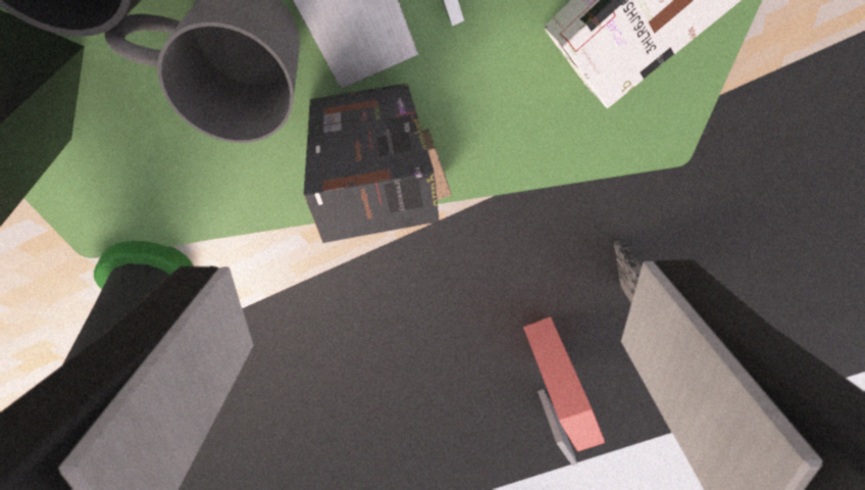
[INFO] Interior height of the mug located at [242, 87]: 8.6 cm
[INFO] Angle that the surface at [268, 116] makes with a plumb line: 0 deg
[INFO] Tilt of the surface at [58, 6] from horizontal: 90 deg
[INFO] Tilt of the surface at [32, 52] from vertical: 0 deg
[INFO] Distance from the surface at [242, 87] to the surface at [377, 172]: 14.8 cm
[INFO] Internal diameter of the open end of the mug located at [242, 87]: 7.1 cm
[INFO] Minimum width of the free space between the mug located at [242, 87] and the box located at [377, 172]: 2.6 cm
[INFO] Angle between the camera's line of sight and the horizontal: 44 deg
